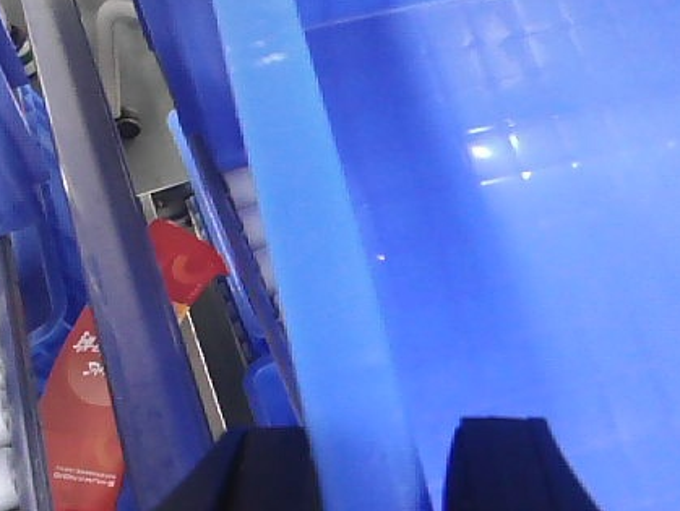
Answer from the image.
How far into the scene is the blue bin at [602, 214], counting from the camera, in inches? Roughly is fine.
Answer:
About 12 in.
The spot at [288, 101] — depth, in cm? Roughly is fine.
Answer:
The depth is 15 cm.
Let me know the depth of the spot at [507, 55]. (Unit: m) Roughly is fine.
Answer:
About 0.34 m from the camera.
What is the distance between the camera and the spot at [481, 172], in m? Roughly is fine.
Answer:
Its depth is about 0.32 m.
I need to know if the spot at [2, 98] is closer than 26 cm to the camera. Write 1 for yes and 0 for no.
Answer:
0
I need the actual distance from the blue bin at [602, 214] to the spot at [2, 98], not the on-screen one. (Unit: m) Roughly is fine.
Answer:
Best guess: 0.31 m.
